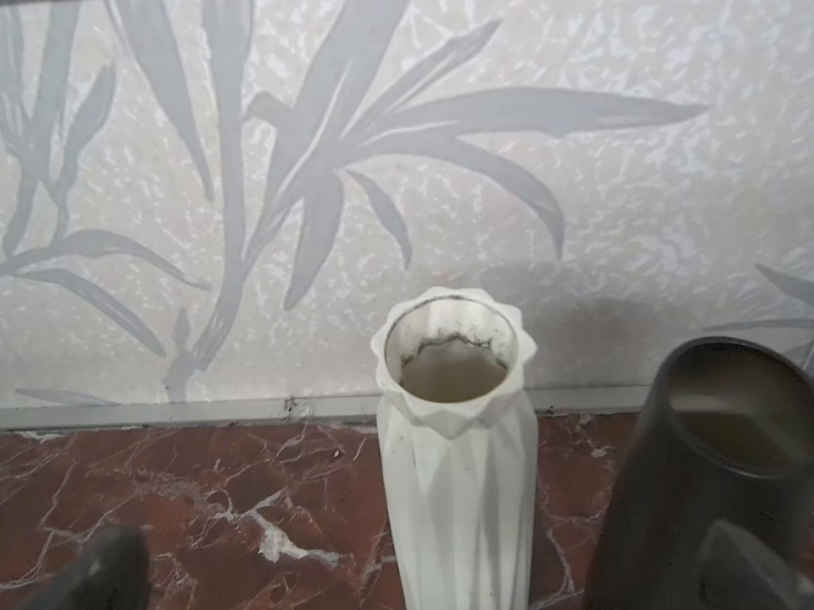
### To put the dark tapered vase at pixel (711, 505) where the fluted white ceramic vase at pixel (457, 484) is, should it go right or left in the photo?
Left.

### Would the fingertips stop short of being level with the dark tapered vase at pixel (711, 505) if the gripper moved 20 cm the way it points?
No.

